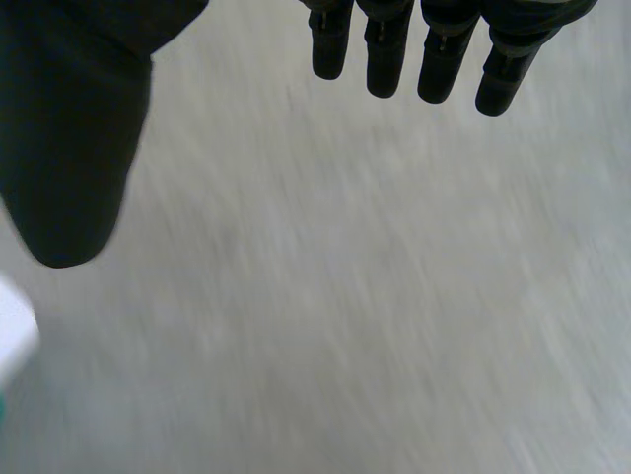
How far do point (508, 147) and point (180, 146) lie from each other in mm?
559

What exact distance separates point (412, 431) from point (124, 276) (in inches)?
24.18

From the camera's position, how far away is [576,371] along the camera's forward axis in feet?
2.845

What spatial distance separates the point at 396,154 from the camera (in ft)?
2.093

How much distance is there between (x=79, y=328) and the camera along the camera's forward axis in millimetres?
561

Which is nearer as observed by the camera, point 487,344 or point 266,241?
point 266,241

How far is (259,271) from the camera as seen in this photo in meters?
0.616

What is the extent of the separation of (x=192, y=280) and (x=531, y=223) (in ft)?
2.073

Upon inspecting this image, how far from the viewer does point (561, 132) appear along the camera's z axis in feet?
2.370

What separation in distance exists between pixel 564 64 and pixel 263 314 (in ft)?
2.268

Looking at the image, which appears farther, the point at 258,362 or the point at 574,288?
the point at 574,288

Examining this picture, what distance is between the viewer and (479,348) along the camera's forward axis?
0.773 metres

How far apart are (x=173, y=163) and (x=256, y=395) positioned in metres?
0.405

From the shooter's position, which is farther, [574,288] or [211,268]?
[574,288]

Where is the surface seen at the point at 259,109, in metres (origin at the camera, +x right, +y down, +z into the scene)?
(-0.076, -0.181, 0.564)

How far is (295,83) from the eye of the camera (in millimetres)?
570

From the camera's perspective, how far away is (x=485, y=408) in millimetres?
813

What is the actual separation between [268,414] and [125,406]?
23.2cm

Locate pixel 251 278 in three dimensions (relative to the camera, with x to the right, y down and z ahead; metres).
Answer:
(-0.095, 0.071, 0.615)

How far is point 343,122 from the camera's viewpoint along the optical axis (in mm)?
602

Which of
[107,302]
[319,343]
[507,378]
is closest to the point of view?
[107,302]

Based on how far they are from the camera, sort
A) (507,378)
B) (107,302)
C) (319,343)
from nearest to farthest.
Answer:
(107,302) < (319,343) < (507,378)

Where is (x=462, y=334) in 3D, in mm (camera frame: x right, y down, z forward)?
(294, 195, 754)
